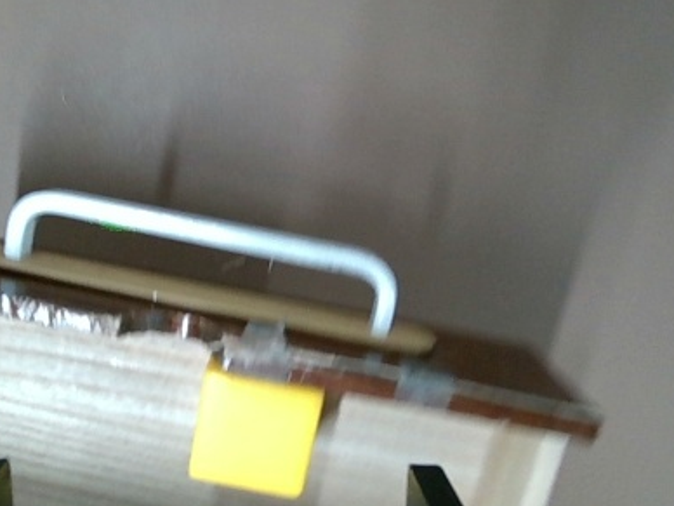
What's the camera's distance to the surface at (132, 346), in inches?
about 12.5 in
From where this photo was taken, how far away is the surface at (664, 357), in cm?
about 46.3 cm
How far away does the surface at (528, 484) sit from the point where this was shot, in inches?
about 11.4 in
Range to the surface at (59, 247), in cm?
about 42.7 cm
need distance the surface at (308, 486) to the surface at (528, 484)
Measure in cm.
about 10.7 cm
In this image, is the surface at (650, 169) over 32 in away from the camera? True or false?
false
